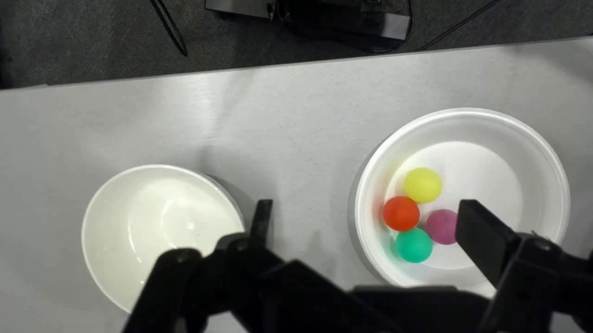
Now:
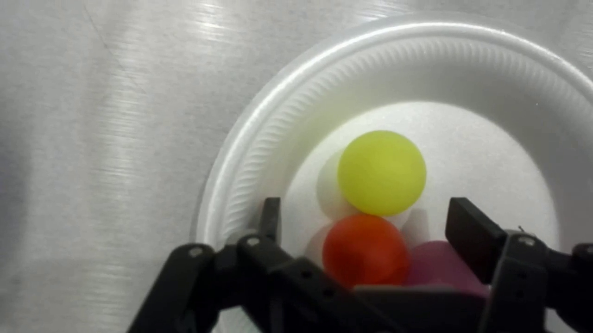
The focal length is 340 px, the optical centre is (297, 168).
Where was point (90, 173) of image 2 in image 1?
[302, 200]
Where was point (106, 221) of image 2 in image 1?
[313, 218]
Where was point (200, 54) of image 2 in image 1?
[337, 142]
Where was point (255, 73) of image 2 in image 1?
[363, 145]
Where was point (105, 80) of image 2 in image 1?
[301, 161]
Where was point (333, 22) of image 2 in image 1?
[394, 114]
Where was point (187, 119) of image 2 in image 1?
[337, 171]
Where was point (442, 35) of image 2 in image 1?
[445, 119]
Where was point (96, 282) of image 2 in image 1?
[314, 242]
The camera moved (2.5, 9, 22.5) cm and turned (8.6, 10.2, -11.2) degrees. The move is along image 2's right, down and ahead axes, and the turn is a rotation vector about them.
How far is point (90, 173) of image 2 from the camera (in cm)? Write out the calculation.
Same point in image 1: (302, 200)
Lens distortion: small
Corrected for the turn = (302, 200) rotated by (-8.6, -10.2, 11.2) degrees = (229, 248)
Parallax in x = 229 − 90 = 139 px
Pixels from centre = 229 − 297 = -68 px
Depth = (focal length × move right − pixels from centre × move ahead) ÷ parallax = (340 × 2.5 − (-68) × 22.5) ÷ 139 = (850 − (-1530)) ÷ 139 = 2380 ÷ 139 = 17.1 cm
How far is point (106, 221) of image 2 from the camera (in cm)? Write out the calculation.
Same point in image 1: (313, 218)
Lens distortion: small
Corrected for the turn = (313, 218) rotated by (-8.6, -10.2, 11.2) degrees = (236, 269)
Parallax in x = 236 − 106 = 130 px
Pixels from centre = 236 − 297 = -61 px
Depth = (focal length × move right − pixels from centre × move ahead) ÷ parallax = (340 × 2.5 − (-61) × 22.5) ÷ 130 = (850 − (-1372.5)) ÷ 130 = 2222.5 ÷ 130 = 17.1 cm
